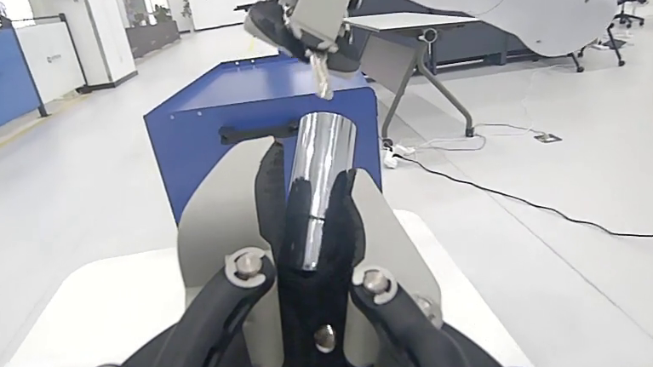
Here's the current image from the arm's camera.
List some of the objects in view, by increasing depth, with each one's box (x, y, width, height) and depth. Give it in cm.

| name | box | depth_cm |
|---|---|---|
| blue barrier panel | [144, 55, 237, 167] | 71.5 |
| white barrier panel | [16, 20, 68, 83] | 522.8 |

